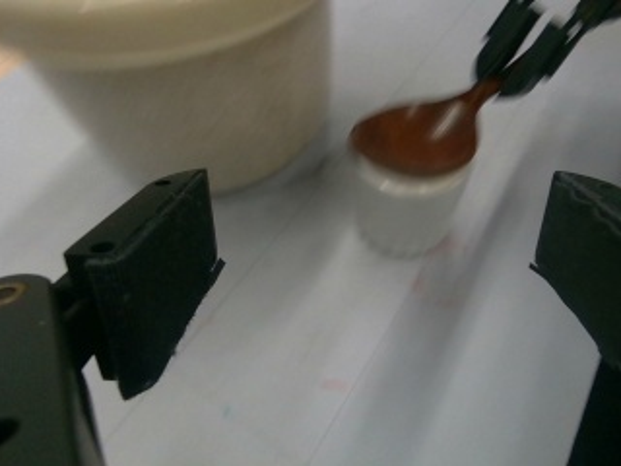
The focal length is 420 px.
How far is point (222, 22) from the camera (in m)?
0.168
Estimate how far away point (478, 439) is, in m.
0.213
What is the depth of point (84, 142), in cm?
32.2
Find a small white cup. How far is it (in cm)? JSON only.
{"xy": [404, 208], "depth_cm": 22.0}
